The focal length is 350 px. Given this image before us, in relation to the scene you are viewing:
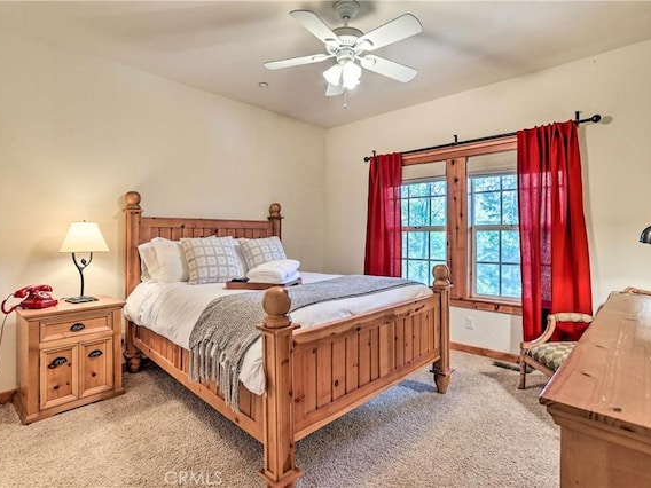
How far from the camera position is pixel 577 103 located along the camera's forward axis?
9.61 feet

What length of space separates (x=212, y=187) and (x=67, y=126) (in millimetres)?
1277

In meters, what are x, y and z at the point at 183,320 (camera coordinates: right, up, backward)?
(-0.89, -0.48, -2.24)

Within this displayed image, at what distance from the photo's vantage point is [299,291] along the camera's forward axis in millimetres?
2168

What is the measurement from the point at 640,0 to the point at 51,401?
451 cm

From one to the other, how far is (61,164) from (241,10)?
1.82 meters

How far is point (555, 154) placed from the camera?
115 inches

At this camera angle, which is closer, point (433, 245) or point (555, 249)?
point (555, 249)

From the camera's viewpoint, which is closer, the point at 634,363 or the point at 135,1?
the point at 634,363

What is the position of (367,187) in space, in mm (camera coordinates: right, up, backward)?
(524, 704, -4389)

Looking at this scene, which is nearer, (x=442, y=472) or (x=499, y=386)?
(x=442, y=472)

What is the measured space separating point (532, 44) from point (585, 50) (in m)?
0.49

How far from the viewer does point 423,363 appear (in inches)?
99.4

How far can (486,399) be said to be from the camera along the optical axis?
99.7 inches

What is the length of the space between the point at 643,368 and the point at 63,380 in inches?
119

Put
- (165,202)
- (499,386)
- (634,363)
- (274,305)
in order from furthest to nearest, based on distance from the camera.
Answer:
(165,202) → (499,386) → (274,305) → (634,363)

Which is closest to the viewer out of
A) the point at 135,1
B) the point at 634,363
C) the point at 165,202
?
the point at 634,363

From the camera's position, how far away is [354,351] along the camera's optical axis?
6.55ft

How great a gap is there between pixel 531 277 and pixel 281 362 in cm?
249

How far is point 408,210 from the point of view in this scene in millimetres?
4106

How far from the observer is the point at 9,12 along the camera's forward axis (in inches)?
93.0

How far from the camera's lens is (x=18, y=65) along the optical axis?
2618 mm

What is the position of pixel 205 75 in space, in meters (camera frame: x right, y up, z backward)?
(-1.09, 1.54, -3.26)
